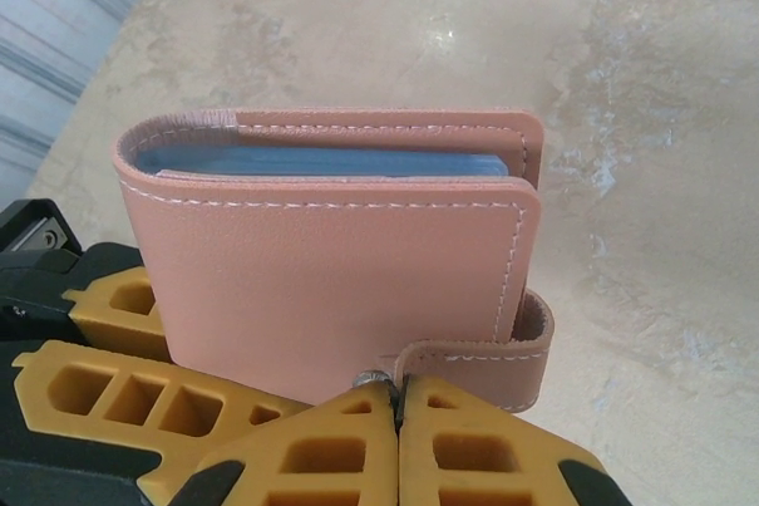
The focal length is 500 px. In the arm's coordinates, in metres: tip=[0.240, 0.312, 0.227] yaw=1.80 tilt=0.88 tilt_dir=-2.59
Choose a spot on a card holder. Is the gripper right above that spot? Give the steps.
Card holder: pixel (296, 284)
Where the gripper would land: (540, 405)
Error right in the image ≈ -0.012 m
Error up in the image ≈ 0.019 m
Image right, in the arm's axes = (cos(yaw), sin(yaw)) = (cos(1.80), sin(1.80)) = (-0.227, 0.974)
Image up, in the arm's axes = (-sin(yaw), cos(yaw)) = (-0.974, -0.227)
Move = error right × image right + error up × image up = -0.012 × (-0.227, 0.974) + 0.019 × (-0.974, -0.227) = (-0.016, -0.016) m
New position = tip + move = (0.240, 0.312) + (-0.016, -0.016) = (0.224, 0.296) m
Length of the move = √((-0.016)² + (-0.016)²) = 0.023 m
Lined up (within 0.02 m)? 0.023 ≥ 0.02, so no
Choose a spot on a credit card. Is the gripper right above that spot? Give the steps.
Credit card: pixel (235, 160)
Where the gripper would land: (540, 405)
Error right in the image ≈ -0.022 m
Error up in the image ≈ 0.042 m
Image right, in the arm's axes = (cos(yaw), sin(yaw)) = (cos(1.80), sin(1.80)) = (-0.227, 0.974)
Image up, in the arm's axes = (-sin(yaw), cos(yaw)) = (-0.974, -0.227)
Move = error right × image right + error up × image up = -0.022 × (-0.227, 0.974) + 0.042 × (-0.974, -0.227) = (-0.036, -0.031) m
New position = tip + move = (0.240, 0.312) + (-0.036, -0.031) = (0.204, 0.281) m
Length of the move = √((-0.036)² + (-0.031)²) = 0.048 m
Lined up (within 0.02 m)? 0.048 ≥ 0.02, so no
